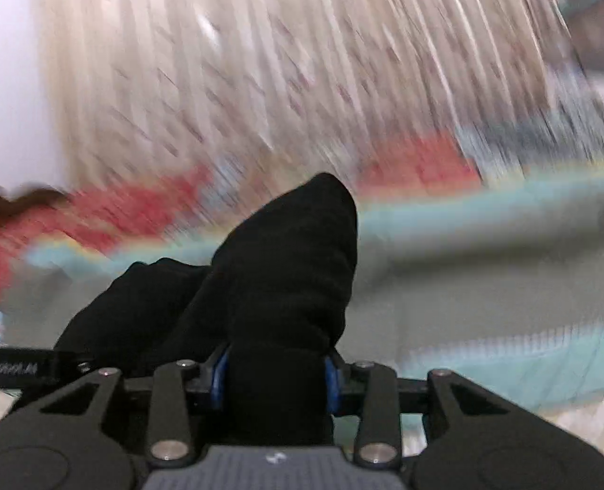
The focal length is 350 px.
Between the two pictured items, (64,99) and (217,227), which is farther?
(64,99)

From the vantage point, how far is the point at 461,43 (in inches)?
36.28

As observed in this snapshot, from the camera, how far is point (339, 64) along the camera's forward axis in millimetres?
1021

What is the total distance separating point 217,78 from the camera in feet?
3.587

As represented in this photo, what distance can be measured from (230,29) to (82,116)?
0.741 meters

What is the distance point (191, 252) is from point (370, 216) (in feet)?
1.013

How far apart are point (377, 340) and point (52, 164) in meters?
1.515

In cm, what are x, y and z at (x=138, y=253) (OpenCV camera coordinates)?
(-33.9, 1.6, 68.9)

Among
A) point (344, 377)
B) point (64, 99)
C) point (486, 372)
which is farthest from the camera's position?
point (64, 99)

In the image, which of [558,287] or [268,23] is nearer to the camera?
[558,287]

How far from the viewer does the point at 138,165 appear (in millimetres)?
1275

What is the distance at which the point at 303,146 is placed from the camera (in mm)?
1140

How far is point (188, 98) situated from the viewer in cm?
113.8

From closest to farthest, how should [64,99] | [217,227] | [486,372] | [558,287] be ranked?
[486,372]
[558,287]
[217,227]
[64,99]

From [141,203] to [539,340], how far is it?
1.045m

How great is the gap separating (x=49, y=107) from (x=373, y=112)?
4.514 ft

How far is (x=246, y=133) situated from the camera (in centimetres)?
115.1

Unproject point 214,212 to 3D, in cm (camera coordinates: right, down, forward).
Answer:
(-22.0, -8.2, 88.1)

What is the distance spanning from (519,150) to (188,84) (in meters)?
1.044

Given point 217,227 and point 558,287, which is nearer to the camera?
point 558,287

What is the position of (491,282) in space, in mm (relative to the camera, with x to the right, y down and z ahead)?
(228, 42, 383)

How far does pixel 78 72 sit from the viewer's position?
116.5 cm

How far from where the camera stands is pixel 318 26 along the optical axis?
983 millimetres
